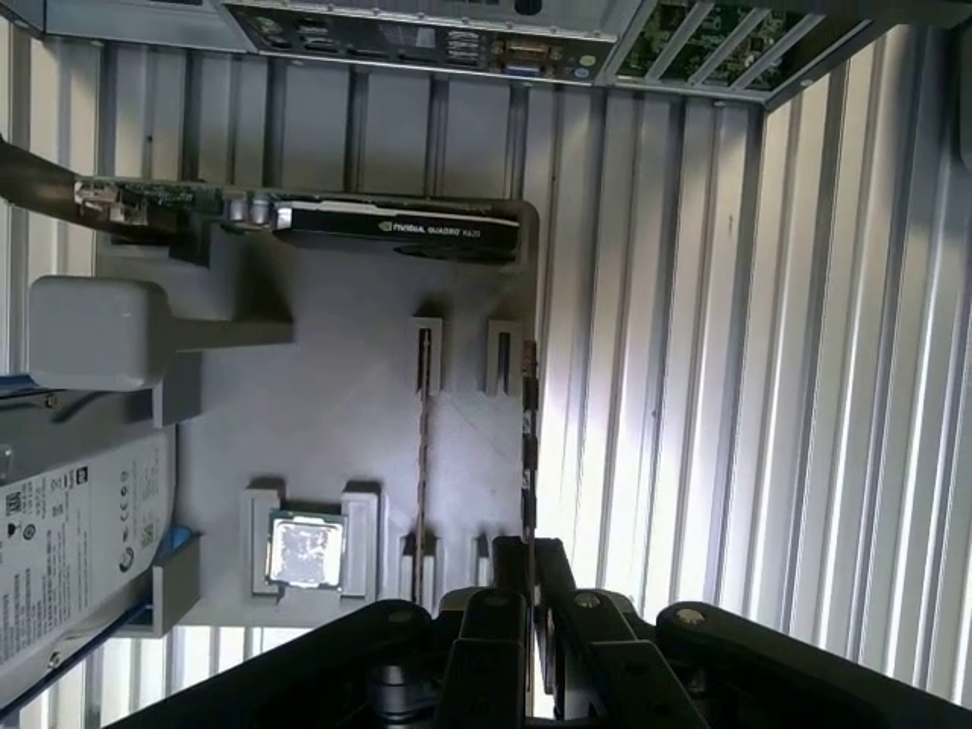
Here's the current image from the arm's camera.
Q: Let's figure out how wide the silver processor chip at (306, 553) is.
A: about 0.035 metres
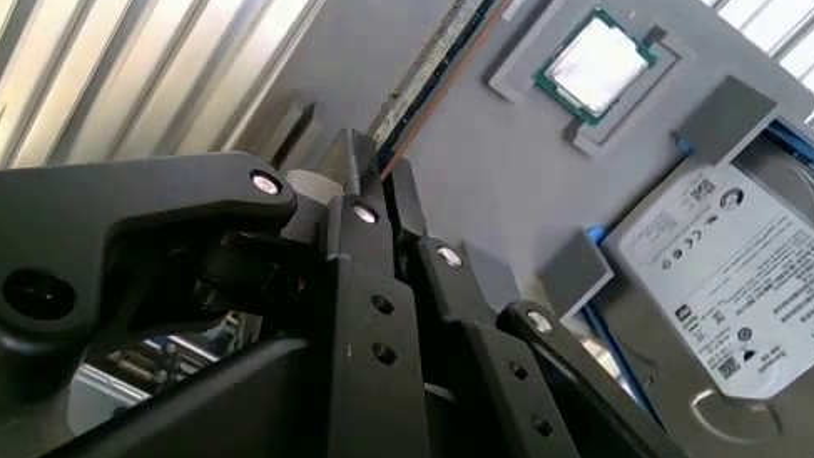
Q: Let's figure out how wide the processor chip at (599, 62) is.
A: about 0.036 metres
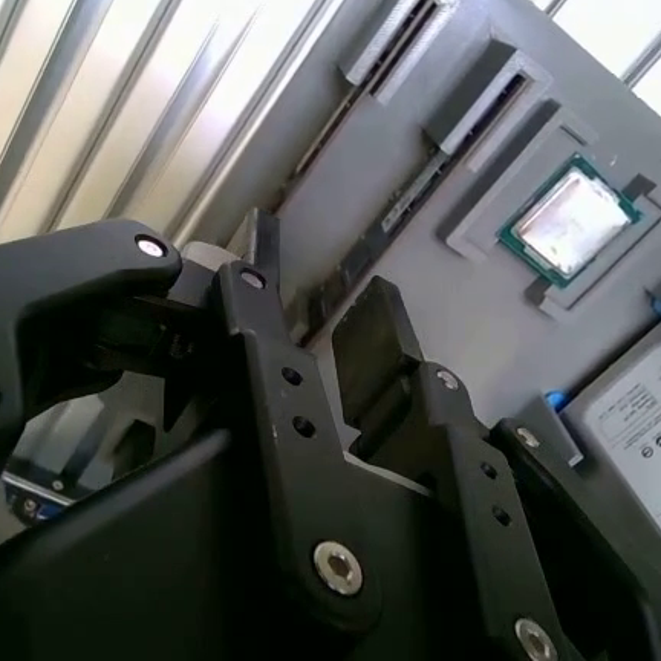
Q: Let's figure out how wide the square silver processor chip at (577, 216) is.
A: about 0.032 metres
